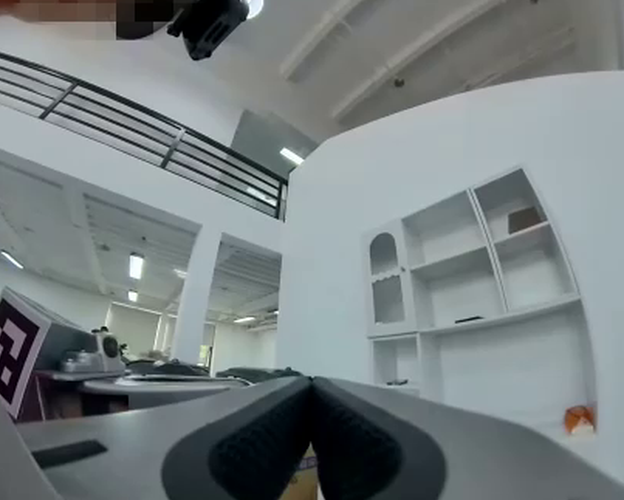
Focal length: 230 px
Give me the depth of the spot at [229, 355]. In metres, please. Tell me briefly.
5.26 meters, roughly.
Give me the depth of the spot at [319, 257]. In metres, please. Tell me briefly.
2.03 meters, roughly.
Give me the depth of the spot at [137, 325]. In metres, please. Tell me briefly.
4.39 meters, roughly.
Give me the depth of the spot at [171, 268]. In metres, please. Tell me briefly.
3.12 meters, roughly.
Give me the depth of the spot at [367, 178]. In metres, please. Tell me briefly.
1.93 meters, roughly.
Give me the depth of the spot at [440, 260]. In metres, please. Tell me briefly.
1.00 meters, roughly.
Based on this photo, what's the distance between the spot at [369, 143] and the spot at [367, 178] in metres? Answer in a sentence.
That's roughly 0.46 meters.
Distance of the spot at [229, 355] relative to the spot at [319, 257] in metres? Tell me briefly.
4.60 meters
